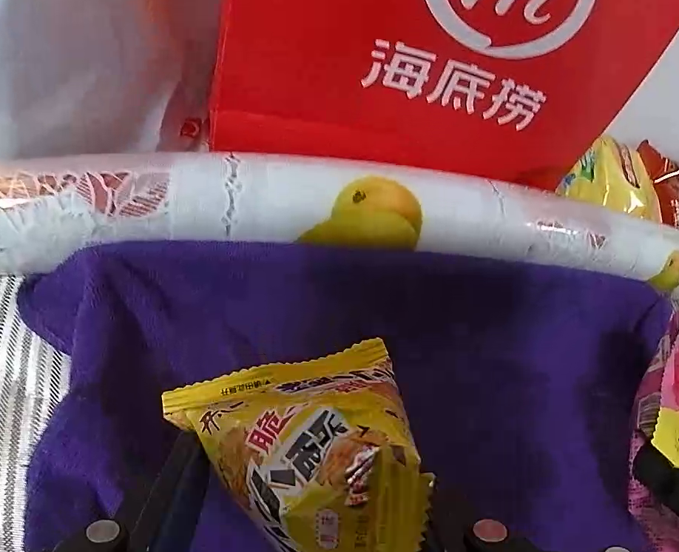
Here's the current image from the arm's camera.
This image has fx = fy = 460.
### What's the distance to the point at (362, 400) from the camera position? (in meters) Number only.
0.09

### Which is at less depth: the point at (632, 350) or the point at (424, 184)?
point at (424, 184)

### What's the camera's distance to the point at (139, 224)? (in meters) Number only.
0.16

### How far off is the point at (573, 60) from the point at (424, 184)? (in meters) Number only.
0.11

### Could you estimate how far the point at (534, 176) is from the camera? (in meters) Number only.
0.26

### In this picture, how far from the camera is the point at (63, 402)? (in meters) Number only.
0.11

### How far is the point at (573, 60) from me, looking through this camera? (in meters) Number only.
0.19

